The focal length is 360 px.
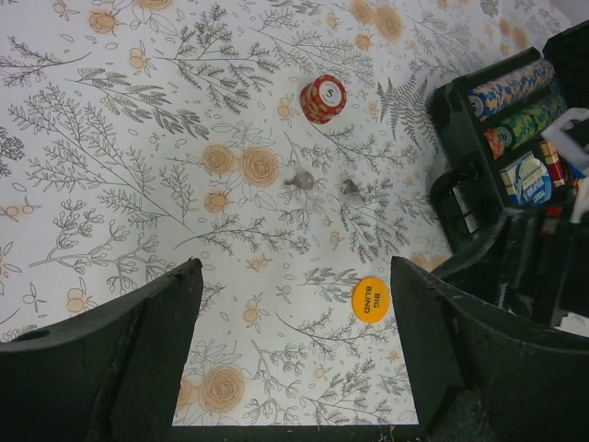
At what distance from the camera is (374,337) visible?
38.9 cm

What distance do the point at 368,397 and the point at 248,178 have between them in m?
0.26

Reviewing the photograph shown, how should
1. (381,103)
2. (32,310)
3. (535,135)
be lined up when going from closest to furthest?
(32,310) → (381,103) → (535,135)

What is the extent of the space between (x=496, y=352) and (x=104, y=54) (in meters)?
0.34

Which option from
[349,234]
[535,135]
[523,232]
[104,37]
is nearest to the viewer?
[523,232]

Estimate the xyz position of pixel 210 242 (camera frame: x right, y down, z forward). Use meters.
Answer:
(-0.079, 0.018, 0.317)

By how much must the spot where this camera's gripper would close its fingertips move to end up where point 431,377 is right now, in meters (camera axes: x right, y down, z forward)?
(0.040, 0.025, -0.045)

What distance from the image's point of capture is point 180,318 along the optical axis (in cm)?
12.2

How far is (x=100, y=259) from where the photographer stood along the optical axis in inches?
10.85

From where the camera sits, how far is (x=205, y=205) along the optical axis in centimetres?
31.8

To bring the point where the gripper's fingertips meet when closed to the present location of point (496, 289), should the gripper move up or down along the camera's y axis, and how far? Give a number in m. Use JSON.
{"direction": "down", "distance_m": 0.026}

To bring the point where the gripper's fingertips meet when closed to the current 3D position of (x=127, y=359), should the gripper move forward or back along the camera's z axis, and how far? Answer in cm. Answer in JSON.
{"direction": "back", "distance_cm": 6.4}

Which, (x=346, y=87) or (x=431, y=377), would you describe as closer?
(x=431, y=377)

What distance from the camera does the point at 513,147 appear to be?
44.2 centimetres

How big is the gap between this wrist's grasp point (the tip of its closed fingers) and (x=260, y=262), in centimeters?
19.1

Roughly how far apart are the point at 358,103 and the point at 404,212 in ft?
0.45

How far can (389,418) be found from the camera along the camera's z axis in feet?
1.27

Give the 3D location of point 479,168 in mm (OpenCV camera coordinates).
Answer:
(215, -65, 431)

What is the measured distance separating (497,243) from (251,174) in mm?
213

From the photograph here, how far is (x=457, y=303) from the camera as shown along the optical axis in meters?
0.09

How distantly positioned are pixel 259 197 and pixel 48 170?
168 millimetres

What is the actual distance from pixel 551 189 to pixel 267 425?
0.46 meters

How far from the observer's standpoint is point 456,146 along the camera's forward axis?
45.1cm

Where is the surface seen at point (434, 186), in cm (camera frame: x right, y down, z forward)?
(16.5, -4.3, 44.0)

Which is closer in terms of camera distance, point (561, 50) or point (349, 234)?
point (349, 234)

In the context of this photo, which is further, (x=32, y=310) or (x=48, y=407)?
(x=32, y=310)

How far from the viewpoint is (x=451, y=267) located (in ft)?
0.87
